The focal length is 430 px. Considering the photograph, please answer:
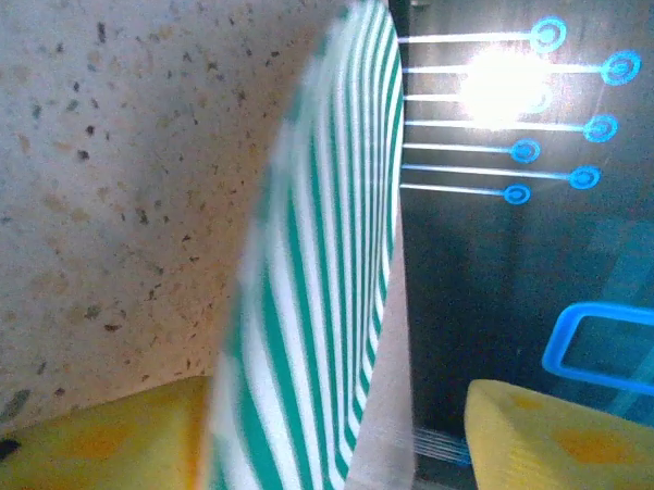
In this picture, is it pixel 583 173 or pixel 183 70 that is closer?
pixel 183 70

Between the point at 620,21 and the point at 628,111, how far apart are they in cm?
5.2

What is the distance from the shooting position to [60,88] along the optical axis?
73 mm

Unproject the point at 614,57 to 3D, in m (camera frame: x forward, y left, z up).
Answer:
(0.219, -0.152, 0.099)

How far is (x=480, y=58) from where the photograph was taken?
24.2 centimetres

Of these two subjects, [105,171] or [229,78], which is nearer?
[105,171]

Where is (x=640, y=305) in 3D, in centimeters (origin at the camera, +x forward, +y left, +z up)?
(33.7, -25.6, -5.0)

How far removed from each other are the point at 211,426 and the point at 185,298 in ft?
0.112

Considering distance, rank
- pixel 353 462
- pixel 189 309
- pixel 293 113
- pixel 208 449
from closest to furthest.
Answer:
pixel 208 449 → pixel 189 309 → pixel 293 113 → pixel 353 462

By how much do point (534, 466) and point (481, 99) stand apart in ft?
0.791

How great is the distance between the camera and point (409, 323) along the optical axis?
463 mm

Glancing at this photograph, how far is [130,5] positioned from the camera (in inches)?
3.26

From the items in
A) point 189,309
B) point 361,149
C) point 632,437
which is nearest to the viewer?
point 632,437

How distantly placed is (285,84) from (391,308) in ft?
0.850

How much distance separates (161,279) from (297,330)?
60mm

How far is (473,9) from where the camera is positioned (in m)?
0.225

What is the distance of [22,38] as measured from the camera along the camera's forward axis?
66 mm

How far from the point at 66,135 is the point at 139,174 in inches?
0.69

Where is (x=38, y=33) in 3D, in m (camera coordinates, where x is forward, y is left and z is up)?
(0.068, 0.046, 0.034)

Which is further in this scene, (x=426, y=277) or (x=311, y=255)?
(x=426, y=277)

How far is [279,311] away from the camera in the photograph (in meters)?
0.136

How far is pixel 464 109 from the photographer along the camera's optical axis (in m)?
0.267

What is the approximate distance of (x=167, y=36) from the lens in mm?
92
